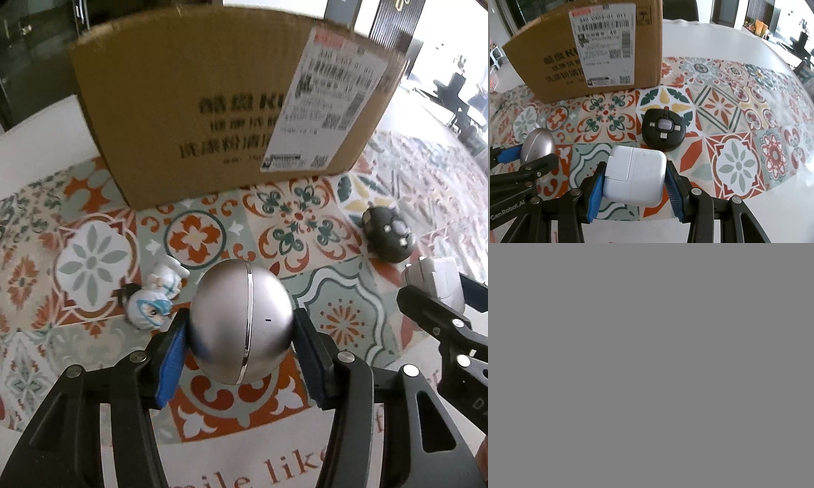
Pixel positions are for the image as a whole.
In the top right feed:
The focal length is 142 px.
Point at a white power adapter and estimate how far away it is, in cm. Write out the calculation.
Position in the image: (635, 175)
Endpoints: (604, 172), (665, 180)
Apparent size = √((665 − 604)² + (180 − 172)²) = 62 px
True size ≈ 4.3 cm
Depth = focal length × true size ÷ apparent size = 142 × 4.3 ÷ 62 = 9.8 cm
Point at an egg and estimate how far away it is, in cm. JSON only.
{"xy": [538, 146], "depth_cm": 13.0}
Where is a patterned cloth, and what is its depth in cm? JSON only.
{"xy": [736, 135], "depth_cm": 17.2}
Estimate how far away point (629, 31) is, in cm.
13.7
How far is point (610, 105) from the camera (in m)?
0.219
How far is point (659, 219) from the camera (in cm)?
13.4
